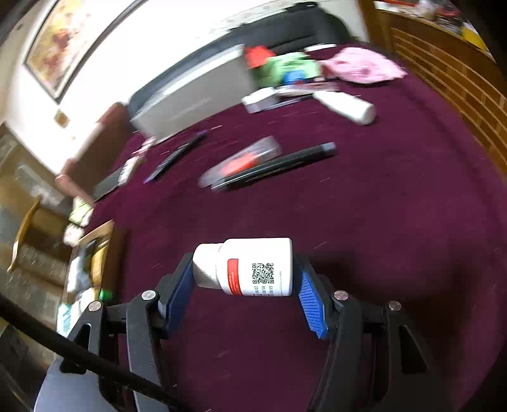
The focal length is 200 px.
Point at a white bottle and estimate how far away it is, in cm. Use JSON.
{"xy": [238, 266], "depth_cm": 9.5}
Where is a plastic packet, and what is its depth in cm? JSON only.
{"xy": [265, 149], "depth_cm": 23.8}
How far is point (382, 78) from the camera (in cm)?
21.1
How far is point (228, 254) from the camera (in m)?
0.099
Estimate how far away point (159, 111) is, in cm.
36.8
